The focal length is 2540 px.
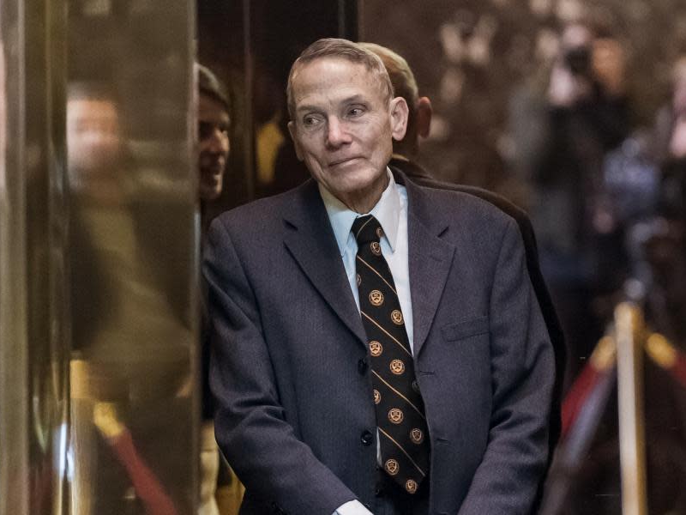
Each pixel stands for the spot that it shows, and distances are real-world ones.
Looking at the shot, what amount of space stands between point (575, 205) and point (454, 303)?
3.29 feet

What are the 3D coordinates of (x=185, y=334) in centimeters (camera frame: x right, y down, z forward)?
(-36, 17, 575)

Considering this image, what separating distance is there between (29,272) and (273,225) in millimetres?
760

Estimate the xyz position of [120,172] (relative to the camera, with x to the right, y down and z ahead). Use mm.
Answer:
(-502, -191, 5744)

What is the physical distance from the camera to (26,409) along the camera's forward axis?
5.66 m

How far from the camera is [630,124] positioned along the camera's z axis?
5954 mm

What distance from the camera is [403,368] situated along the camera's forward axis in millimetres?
4964

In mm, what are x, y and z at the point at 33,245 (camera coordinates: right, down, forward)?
(-692, -26, 5687)

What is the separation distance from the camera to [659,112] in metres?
5.93

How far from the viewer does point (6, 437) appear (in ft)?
18.4

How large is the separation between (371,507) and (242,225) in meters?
0.67

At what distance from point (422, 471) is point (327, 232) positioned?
0.57 m

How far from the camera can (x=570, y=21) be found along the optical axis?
234 inches

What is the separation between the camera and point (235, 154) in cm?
593

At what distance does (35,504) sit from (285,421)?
3.23 ft

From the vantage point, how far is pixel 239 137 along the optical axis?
591 centimetres

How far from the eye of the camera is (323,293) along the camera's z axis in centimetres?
501

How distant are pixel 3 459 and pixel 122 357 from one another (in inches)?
14.5
